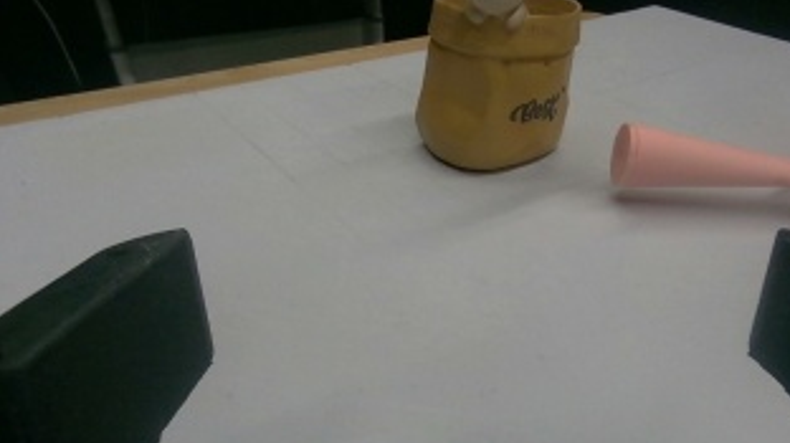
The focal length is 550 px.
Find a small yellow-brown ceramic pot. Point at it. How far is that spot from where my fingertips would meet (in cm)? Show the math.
Where the fingertips would meet: at (478, 260), depth ≈ 10.8 cm
Small yellow-brown ceramic pot: at (492, 107), depth ≈ 27.2 cm
Ahead = object depth - fingertip depth = 27.2 - 10.8 = 16.4 cm
Right of the fingertips ≈ 1.4 cm
Down from the fingertips ≈ -8.3 cm
Distance = sqrt(ahead^2 + right^2 + down^2) = sqrt(16.4^2 + 1.4^2 + (-8.3)^2) = 18.4 cm
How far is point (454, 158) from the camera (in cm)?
29.2
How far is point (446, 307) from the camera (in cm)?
20.9
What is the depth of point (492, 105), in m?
0.271
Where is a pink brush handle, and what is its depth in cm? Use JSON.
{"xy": [659, 158], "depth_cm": 25.5}
